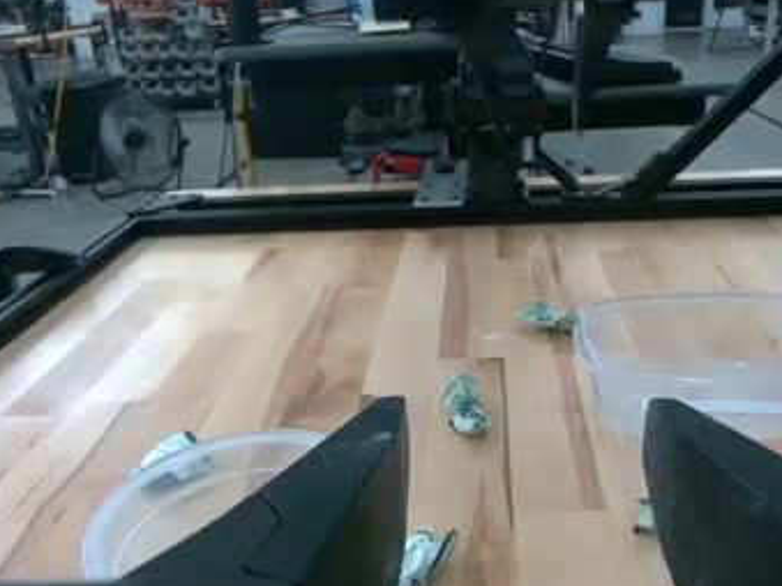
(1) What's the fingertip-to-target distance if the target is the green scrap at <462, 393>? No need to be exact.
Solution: ~0.32 meters.
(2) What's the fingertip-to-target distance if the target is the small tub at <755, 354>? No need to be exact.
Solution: ~0.40 meters.
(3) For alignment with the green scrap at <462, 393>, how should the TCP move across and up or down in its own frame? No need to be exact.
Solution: Left: 0.01 meters and down: 0.14 meters.
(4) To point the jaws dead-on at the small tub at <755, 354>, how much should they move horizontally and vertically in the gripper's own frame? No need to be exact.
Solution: Right: 0.17 meters and down: 0.14 meters.
